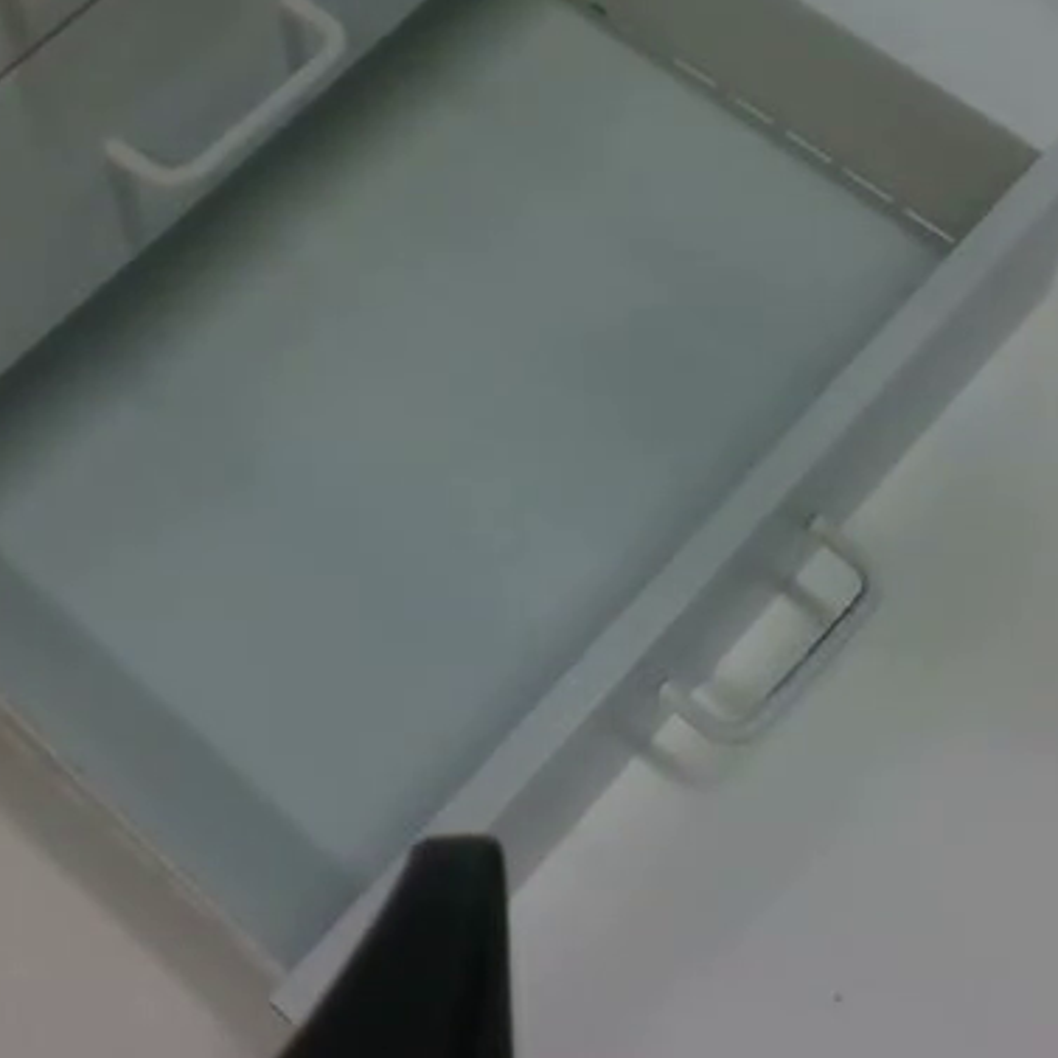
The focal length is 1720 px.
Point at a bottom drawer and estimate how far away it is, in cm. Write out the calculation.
Location: (374, 512)
Opposite edges: (90, 786), (847, 35)
Apparent size = sqrt((847 - 90)^2 + (786 - 35)^2) = 1066 px
Real size: about 32.0 cm
Depth = focal length * real size / apparent size = 1720 * 32.0 / 1066 = 51.6 cm
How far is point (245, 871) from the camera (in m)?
0.480
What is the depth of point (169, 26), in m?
0.439
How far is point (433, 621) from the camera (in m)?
0.512
